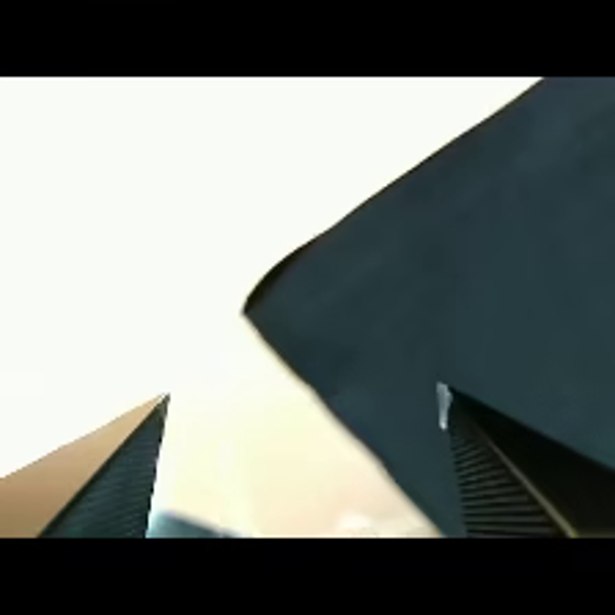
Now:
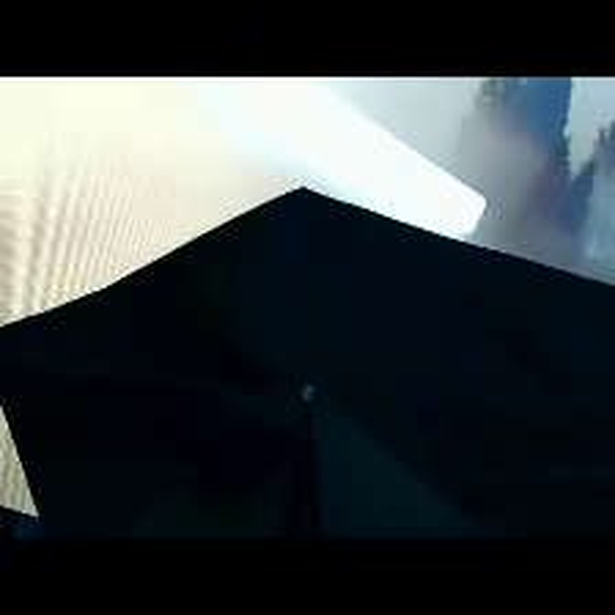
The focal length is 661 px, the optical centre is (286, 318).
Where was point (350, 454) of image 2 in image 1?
on the gripper
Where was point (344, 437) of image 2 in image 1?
on the gripper
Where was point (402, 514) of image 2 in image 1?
on the gripper
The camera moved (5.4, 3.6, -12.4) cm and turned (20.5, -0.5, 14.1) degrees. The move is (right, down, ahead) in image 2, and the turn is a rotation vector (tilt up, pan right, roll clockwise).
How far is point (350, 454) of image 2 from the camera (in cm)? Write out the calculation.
Match in image 1: it moves with the camera, so can't triangulate
Depth by eye: about 12.6 cm
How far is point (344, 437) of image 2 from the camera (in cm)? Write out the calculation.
Match in image 1: it moves with the camera, so can't triangulate
Depth by eye: about 13.6 cm
